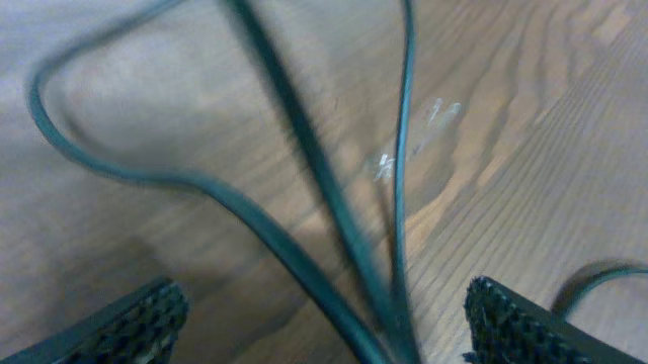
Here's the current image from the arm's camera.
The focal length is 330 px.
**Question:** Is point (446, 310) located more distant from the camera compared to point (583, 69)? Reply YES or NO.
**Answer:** NO

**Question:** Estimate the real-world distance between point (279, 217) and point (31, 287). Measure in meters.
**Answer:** They're about 0.091 meters apart.

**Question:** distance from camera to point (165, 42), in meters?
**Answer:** 0.187 meters, roughly.

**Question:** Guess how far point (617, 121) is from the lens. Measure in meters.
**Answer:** I'd estimate 0.238 meters.

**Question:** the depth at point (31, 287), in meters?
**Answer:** Roughly 0.114 meters.

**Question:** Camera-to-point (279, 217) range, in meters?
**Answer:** 0.146 meters from the camera.

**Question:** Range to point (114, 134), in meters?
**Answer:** About 0.151 meters.

